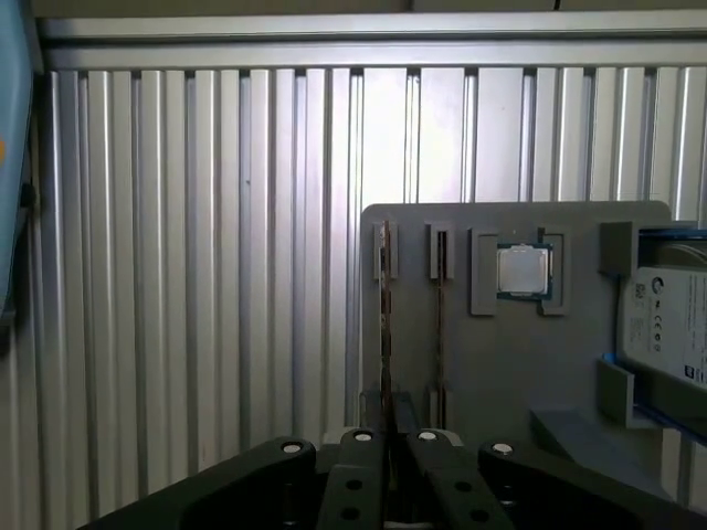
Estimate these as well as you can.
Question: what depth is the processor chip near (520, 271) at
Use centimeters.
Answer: 28.6 cm.

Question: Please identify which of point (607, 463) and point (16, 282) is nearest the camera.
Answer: Point (607, 463).

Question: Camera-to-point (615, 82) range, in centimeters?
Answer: 29.0 cm.

